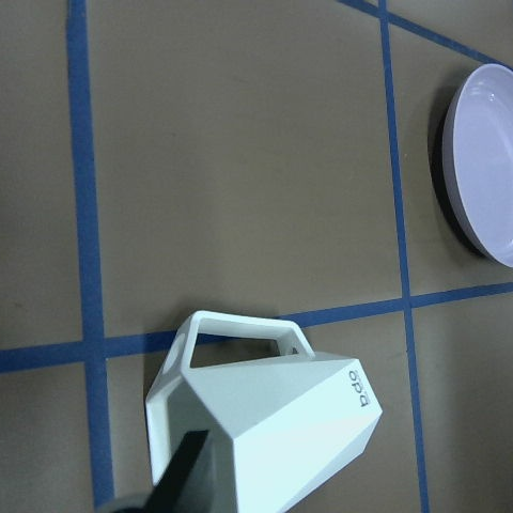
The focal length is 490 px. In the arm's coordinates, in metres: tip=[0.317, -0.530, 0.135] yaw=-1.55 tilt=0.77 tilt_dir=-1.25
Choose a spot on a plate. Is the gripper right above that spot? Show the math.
Plate: at (499, 159)
Where the gripper would land: (239, 405)
Gap right in the picture ~ 0.345 m
Gap up in the picture ~ 0.193 m
Picture right, in the arm's axes = (cos(yaw), sin(yaw)) = (cos(-1.55), sin(-1.55)) = (0.021, -1.000)
Picture up, in the arm's axes = (-sin(yaw), cos(yaw)) = (1.000, 0.021)
Move = gap right * picture right + gap up * picture up = 0.345 * (0.021, -1.000) + 0.193 * (1.000, 0.021) = (0.200, -0.341) m
Target = tip + move = (0.317, -0.530) + (0.200, -0.341) = (0.517, -0.871) m
Distance to move = sqrt(0.200**2 + (-0.341)**2) = 0.395 m
Lined up (within 0.02 m)? 0.395 >= 0.02, so no
